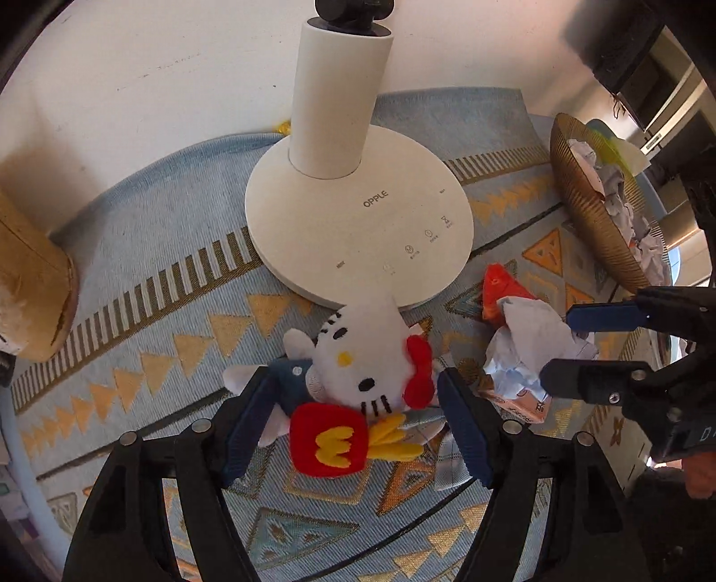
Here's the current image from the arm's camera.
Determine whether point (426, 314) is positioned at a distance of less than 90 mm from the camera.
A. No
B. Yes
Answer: A
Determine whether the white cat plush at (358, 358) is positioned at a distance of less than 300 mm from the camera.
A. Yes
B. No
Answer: A
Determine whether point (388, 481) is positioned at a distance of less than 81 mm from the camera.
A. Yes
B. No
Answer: B
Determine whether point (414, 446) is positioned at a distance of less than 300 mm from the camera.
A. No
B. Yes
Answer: B
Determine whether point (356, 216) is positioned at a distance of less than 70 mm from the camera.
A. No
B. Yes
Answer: A
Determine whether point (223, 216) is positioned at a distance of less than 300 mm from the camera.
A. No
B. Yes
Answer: B
